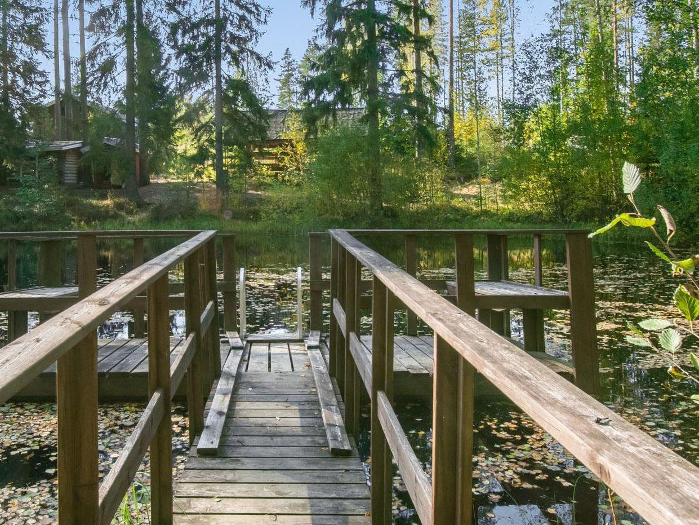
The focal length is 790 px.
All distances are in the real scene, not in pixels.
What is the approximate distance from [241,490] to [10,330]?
3.67 metres

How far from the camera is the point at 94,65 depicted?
26.9m

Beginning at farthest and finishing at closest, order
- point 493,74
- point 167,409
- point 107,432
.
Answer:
point 493,74 → point 107,432 → point 167,409

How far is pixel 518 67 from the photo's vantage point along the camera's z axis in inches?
1149

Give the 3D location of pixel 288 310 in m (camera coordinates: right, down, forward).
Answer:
(-0.85, 0.66, 10.77)

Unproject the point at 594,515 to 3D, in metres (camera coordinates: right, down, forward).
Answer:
(1.31, 1.36, 4.33)

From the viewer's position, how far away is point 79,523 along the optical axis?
5.69 ft

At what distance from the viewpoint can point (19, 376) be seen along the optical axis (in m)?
1.24

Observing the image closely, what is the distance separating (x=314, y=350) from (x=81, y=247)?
2.19 metres

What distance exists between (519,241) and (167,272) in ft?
64.2

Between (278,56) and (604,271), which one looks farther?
(278,56)

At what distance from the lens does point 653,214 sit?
20.4m

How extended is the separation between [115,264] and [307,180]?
10106 millimetres

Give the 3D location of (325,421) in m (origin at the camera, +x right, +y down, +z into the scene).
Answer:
(-0.14, 0.91, 4.47)

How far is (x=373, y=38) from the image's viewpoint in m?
24.3

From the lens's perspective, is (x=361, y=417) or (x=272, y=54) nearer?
(x=361, y=417)

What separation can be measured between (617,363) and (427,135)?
1845 cm

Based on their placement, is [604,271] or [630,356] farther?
[604,271]

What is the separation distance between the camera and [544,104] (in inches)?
1032

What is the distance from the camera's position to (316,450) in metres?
4.12

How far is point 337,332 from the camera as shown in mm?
5941

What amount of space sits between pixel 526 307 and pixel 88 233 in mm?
3203

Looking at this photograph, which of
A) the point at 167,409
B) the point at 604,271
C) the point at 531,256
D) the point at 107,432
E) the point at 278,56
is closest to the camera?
the point at 167,409
